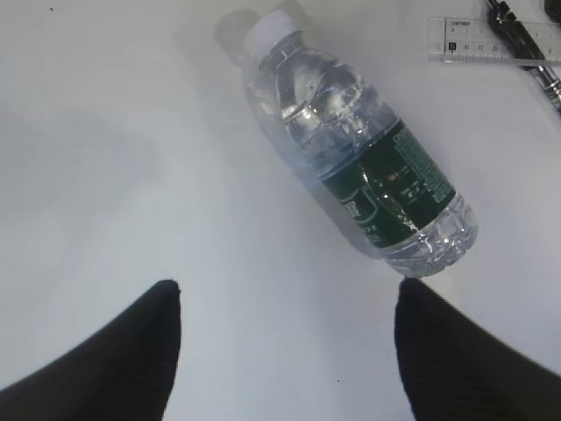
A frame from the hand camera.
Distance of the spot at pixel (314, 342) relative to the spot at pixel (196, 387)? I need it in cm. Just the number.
8.3
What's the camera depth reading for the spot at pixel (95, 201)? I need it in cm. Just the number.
27.8
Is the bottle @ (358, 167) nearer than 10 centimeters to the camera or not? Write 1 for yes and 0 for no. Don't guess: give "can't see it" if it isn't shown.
0
